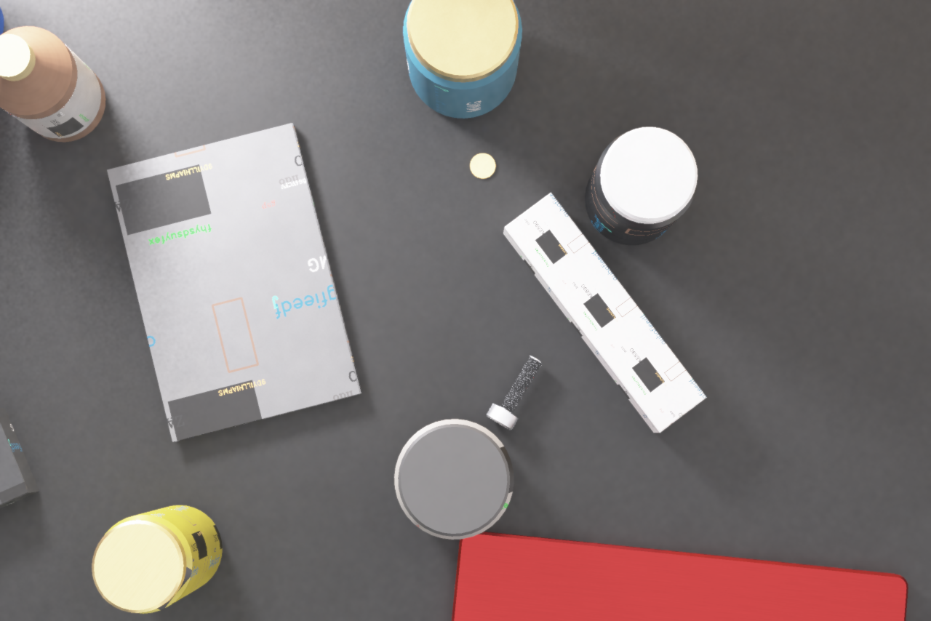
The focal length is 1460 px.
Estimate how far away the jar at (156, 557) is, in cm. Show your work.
Real span ≈ 6.6 cm
Edge pixels: (135, 516), (178, 600)
Span in the image = √((178 − 135)² + (600 − 516)²) = 94 px
Distance = focal length × real span ÷ span in the image = 1460 × 6.6 ÷ 94 = 102.5 cm
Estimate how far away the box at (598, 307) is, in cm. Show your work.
Real span ≈ 19.4 cm
Edge pixels: (525, 211), (681, 416)
Span in the image = √((681 − 525)² + (416 − 211)²) = 258 px
Distance = focal length × real span ÷ span in the image = 1460 × 19.4 ÷ 258 = 109.8 cm
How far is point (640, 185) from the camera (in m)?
1.029
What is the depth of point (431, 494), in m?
0.990
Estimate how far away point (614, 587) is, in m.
1.112
